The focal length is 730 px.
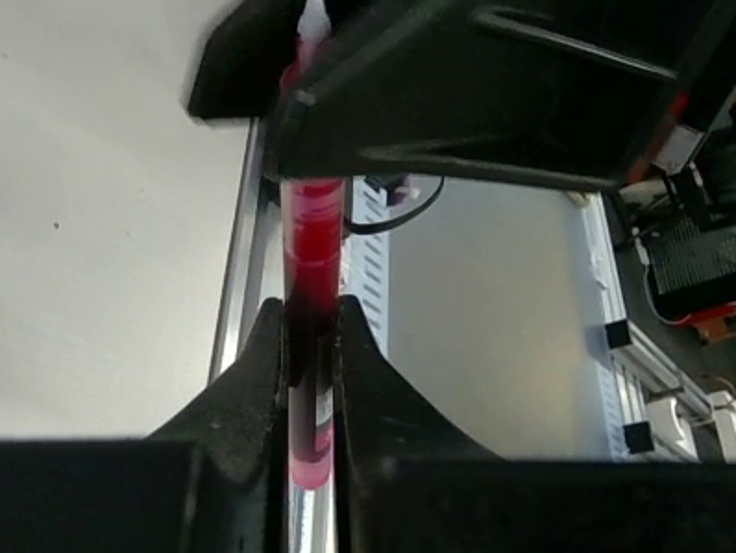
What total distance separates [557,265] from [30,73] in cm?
57.6

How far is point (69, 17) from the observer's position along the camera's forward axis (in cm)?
33.5

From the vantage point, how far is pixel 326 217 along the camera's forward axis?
11.5 centimetres

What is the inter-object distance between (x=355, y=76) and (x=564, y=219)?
0.777m

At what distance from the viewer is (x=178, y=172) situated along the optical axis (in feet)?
1.195

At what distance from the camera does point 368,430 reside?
8.3 cm

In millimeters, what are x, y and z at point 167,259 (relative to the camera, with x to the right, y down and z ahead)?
(-96, -8, 340)

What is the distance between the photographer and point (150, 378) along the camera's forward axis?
312mm

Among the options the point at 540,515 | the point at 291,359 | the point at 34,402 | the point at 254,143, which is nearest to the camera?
the point at 540,515

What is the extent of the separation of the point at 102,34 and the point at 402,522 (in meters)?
0.368

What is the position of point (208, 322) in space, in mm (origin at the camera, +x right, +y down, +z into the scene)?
(-78, 22, 349)

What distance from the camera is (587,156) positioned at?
0.130 metres

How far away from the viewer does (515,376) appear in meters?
0.599

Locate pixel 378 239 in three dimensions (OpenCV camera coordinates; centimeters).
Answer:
(0.6, -2.6, 49.4)

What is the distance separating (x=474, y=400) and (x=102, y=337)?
12.02 inches

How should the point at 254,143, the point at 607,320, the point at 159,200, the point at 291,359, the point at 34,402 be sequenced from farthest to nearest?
1. the point at 607,320
2. the point at 254,143
3. the point at 159,200
4. the point at 34,402
5. the point at 291,359

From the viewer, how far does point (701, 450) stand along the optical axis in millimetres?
951

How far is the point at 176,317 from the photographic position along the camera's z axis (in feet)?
1.096

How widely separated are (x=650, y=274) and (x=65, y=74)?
4683 mm

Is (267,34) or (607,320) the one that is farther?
(607,320)

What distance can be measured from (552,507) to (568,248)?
0.809 metres

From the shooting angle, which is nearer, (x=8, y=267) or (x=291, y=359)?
(x=291, y=359)

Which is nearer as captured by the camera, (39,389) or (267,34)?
(267,34)
